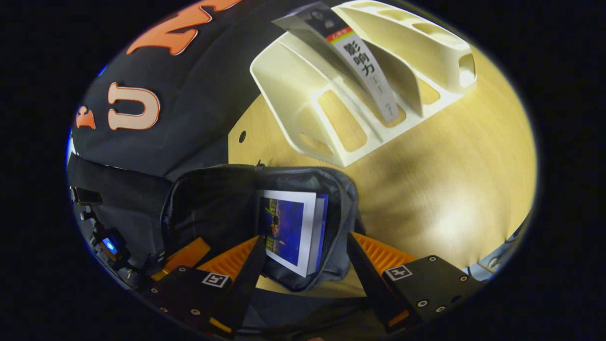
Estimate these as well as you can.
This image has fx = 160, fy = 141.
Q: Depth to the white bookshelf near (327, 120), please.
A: Estimated at 30.3 centimetres.
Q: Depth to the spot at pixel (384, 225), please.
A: Estimated at 19.7 centimetres.
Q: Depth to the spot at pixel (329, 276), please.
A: Estimated at 21.8 centimetres.
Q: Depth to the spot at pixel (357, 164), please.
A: Estimated at 24.7 centimetres.
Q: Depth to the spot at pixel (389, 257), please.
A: Estimated at 8.5 centimetres.
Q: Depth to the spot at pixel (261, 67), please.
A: Estimated at 23.0 centimetres.
